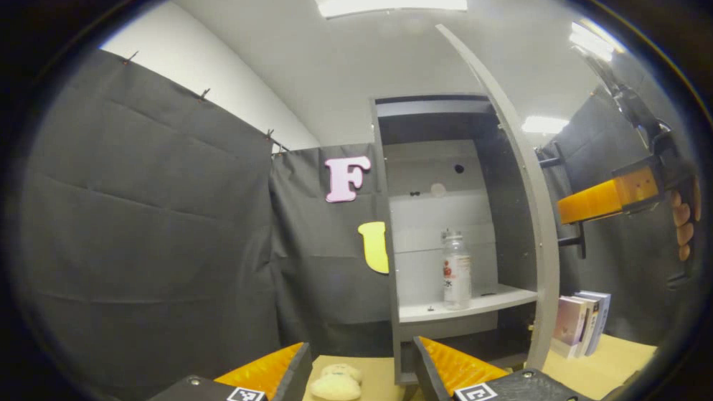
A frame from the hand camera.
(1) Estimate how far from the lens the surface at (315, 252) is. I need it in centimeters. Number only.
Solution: 127
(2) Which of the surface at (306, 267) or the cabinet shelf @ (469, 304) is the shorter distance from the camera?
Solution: cabinet shelf @ (469, 304)
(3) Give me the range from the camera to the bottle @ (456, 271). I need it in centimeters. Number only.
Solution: 48
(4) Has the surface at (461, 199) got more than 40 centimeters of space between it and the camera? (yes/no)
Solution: yes
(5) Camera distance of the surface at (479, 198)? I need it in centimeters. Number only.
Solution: 81
